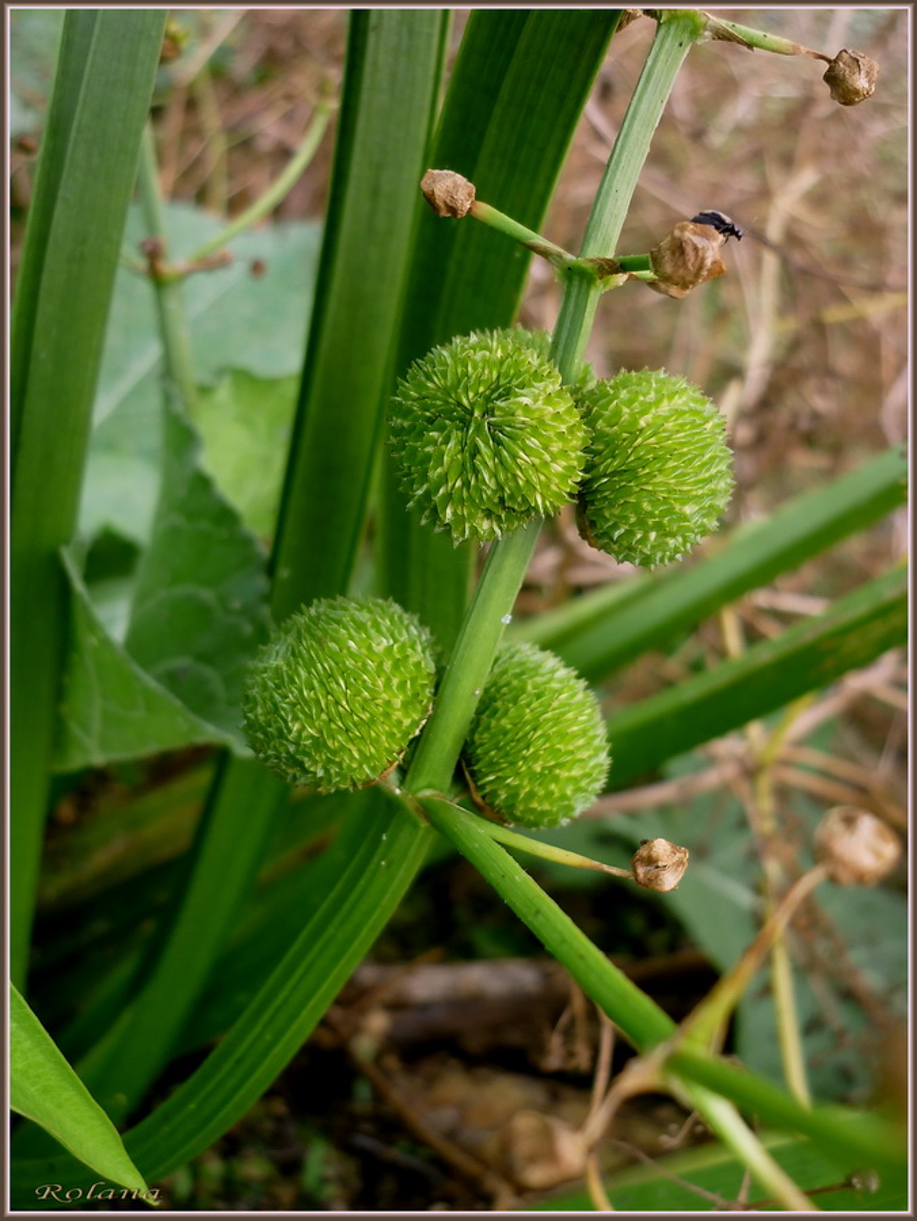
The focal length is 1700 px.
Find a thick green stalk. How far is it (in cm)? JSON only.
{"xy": [569, 361], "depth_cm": 15.2}
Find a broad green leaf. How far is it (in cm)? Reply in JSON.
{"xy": [64, 369], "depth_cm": 19.3}
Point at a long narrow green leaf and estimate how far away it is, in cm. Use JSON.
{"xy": [309, 982], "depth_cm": 16.5}
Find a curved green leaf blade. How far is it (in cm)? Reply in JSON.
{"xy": [242, 784], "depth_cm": 21.1}
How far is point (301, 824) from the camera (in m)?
0.257
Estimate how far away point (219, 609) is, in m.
0.207
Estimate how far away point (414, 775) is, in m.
0.156
